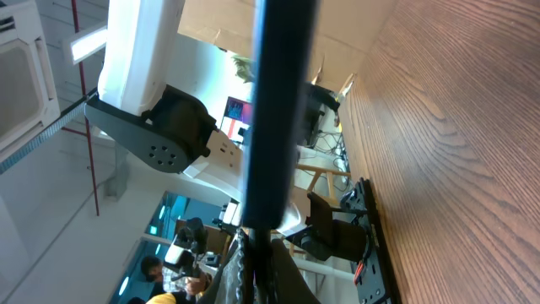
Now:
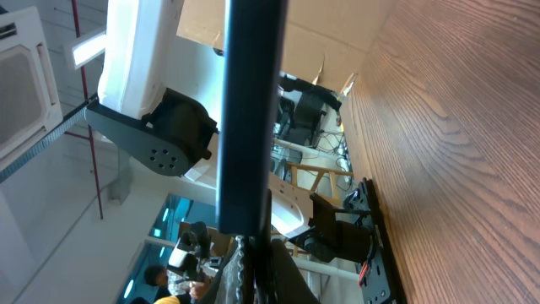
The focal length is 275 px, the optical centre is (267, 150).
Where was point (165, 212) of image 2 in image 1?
[162, 209]
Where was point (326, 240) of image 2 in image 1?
[322, 238]
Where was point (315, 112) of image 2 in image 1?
[314, 112]
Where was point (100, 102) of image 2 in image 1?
[100, 98]
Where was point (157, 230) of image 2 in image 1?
[153, 228]
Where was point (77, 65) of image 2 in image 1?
[75, 60]
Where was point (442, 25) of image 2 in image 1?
[441, 28]
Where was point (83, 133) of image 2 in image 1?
[80, 129]
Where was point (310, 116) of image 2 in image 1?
[309, 116]
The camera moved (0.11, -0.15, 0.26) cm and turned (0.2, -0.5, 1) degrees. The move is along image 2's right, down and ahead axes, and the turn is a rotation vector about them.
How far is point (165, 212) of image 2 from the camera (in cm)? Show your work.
Match in image 1: (162, 209)
Lens distortion: small
Corrected for the turn = (162, 209) rotated by (-0.2, 0.5, -1) degrees = (166, 212)
Disparity in x = 166 - 165 = 1 px, too small to triangulate
Depth: about 480.5 cm
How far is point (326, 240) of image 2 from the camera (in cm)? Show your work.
Match in image 1: (322, 238)
Lens distortion: small
Corrected for the turn = (322, 238) rotated by (-0.2, 0.5, -1) degrees = (326, 238)
Disparity in y = 238 - 240 = -2 px, too small to triangulate
Depth: about 42.3 cm
